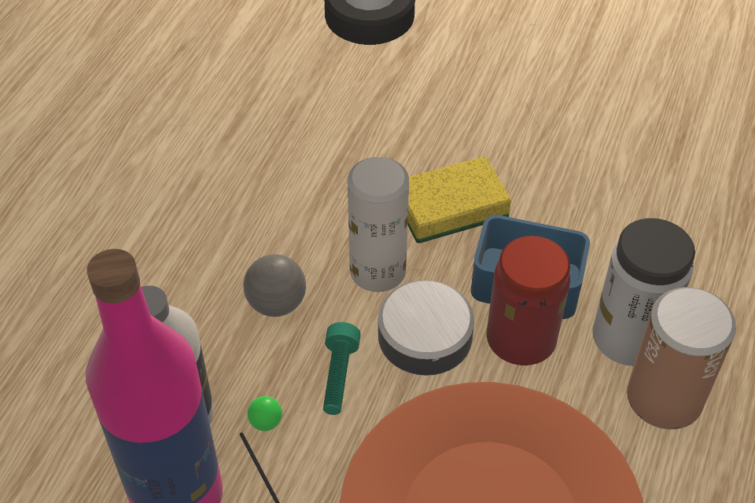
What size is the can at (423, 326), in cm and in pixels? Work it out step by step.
Real size ≈ 8.2 cm
Opposite edges: (378, 325), (473, 329)
Apparent size = √((473 - 378)² + (329 - 325)²) = 95 px
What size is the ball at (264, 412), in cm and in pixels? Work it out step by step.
Real size ≈ 2.9 cm
Opposite edges: (264, 396), (264, 431)
Apparent size = 431 - 396 = 35 px
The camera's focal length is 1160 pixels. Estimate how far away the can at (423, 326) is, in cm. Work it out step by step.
Depth = focal length · real size / apparent size = 1160 · 8.2 / 95 = 100.1 cm
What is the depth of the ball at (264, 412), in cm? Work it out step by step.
Depth = focal length · real size / apparent size = 1160 · 2.9 / 35 = 96.1 cm
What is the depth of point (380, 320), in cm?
101.7
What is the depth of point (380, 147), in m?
1.19
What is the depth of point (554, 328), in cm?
99.1
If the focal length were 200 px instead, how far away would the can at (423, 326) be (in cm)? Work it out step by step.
Depth = focal length · real size / apparent size = 200 · 8.2 / 95 = 17.3 cm
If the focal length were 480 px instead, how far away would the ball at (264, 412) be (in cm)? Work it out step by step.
Depth = focal length · real size / apparent size = 480 · 2.9 / 35 = 39.8 cm
